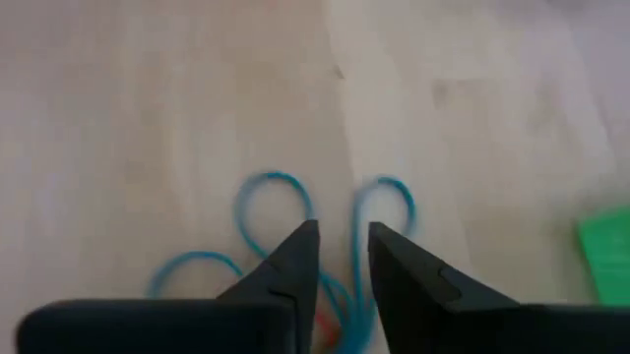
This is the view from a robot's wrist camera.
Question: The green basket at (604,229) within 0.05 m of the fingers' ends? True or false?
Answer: False.

